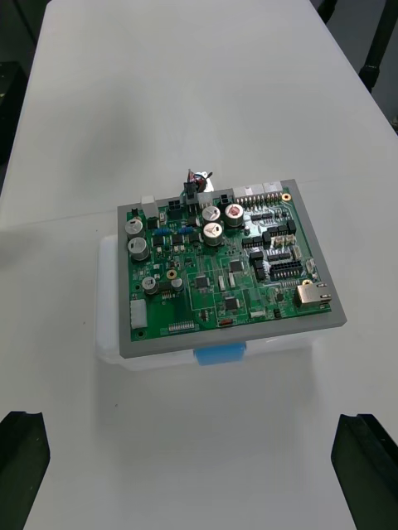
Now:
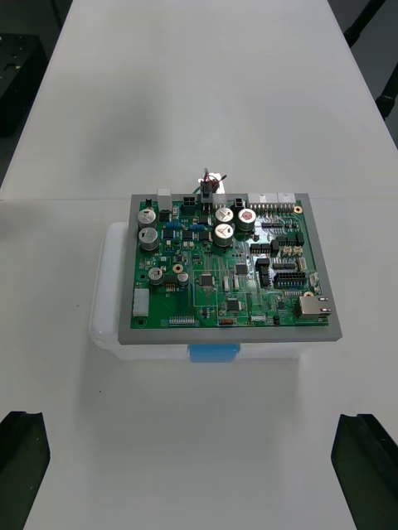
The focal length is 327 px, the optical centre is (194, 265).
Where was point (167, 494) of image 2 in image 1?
[195, 500]
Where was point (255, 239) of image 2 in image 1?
[246, 234]
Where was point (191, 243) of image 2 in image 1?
[182, 247]
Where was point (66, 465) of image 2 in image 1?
[92, 483]
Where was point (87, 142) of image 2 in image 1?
[73, 159]
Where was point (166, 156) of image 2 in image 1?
[152, 161]
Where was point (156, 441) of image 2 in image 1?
[177, 449]
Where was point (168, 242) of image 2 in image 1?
[159, 249]
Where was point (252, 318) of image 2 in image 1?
[252, 314]
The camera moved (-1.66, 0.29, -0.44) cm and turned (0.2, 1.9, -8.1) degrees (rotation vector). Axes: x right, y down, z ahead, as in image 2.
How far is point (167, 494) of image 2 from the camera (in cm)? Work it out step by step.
In image 1: (195, 500)
Lens distortion: too large to triangulate
Depth ≈ 33.8 cm
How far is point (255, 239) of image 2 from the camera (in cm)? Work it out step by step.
In image 1: (246, 234)
Lens distortion: small
Corrected for the turn = (246, 234) rotated by (-0.2, -1.9, 8.1) degrees = (239, 242)
Shift in x = 239 - 255 = -16 px
Pixels from centre = 239 - 194 = 45 px
Depth = (focal length · move right - pixels from centre · move ahead) / shift = (327 · (-1.66) - 45 · (-0.44)) / (-16) = (-542.82 - (-19.8)) / (-16) = -523.02 / (-16) = 32.7 cm
